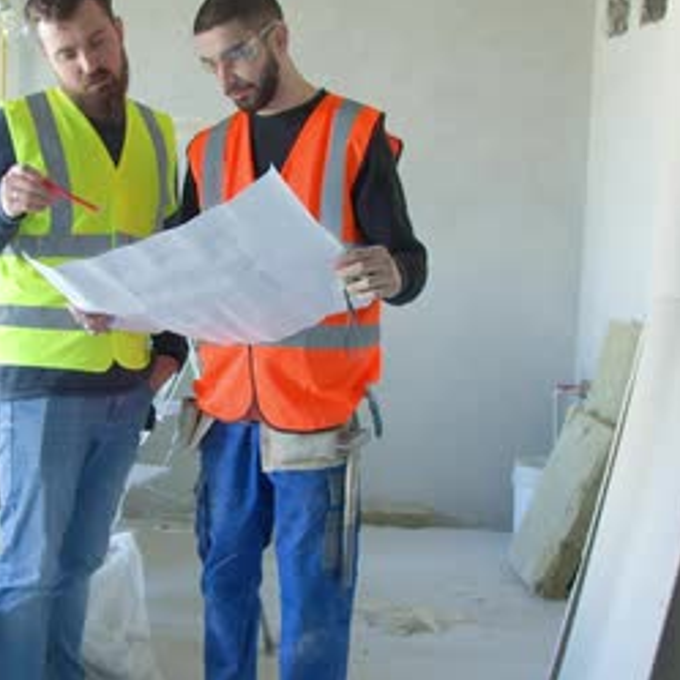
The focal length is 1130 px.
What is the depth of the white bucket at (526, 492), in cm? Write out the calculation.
Edge pixels: (539, 456), (513, 532)
True span: about 29.2 cm
Apparent span = sqrt((539 - 513)^2 + (532 - 456)^2) = 80 px
Depth = focal length * true span / apparent span = 1130 * 29.2 / 80 = 412.4 cm
